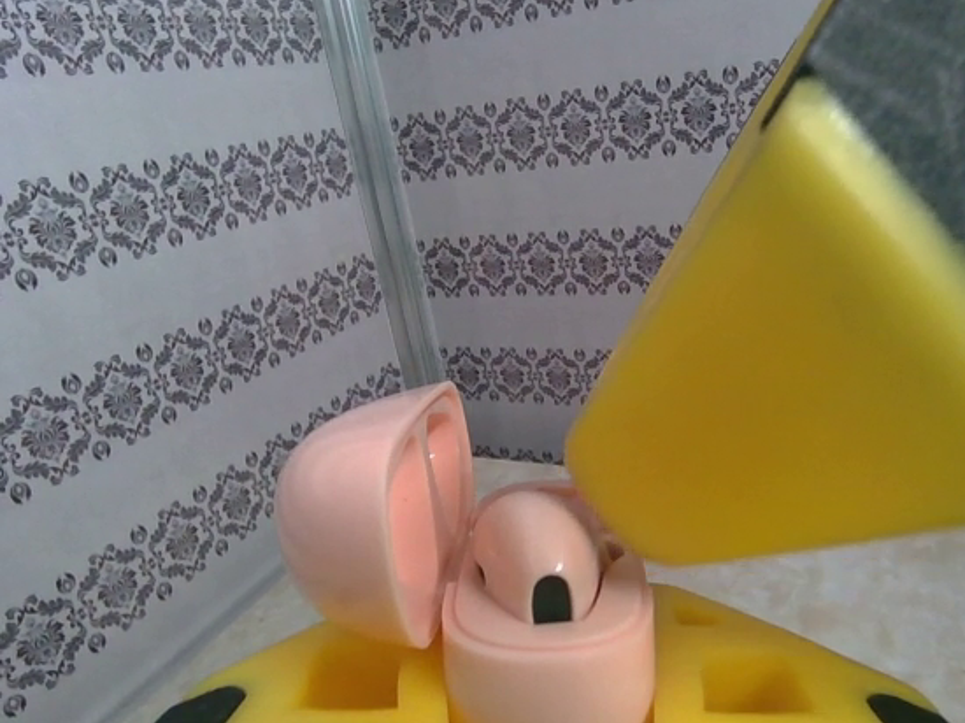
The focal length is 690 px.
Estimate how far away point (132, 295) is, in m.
0.536
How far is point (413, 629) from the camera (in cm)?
6.3
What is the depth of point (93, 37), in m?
0.502
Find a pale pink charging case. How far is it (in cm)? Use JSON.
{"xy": [376, 492], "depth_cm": 6.0}
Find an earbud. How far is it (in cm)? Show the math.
Location: (536, 553)
Edge pixels: (494, 503), (580, 618)
Size in the image = sqrt((580 - 494)^2 + (618 - 503)^2) = 144 px
Real size ≈ 1.4 cm
Depth = focal length * real size / size in the image = 690 * 1.4 / 144 = 6.7 cm
